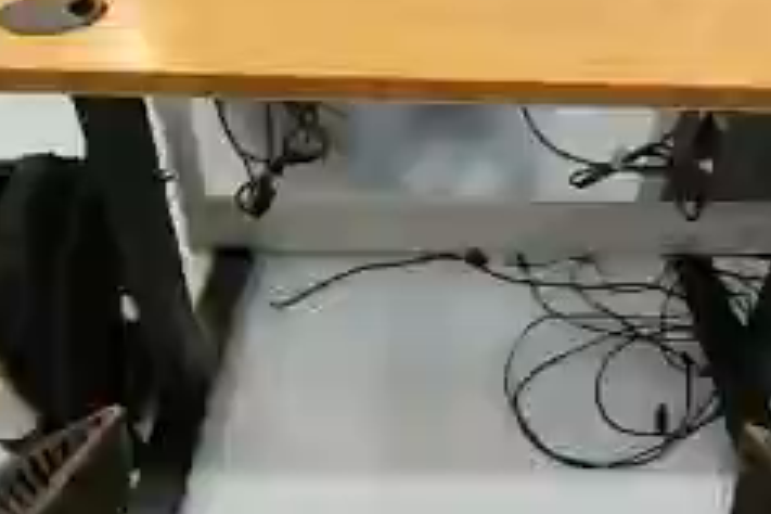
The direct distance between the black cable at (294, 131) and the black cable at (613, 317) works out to 655 mm.
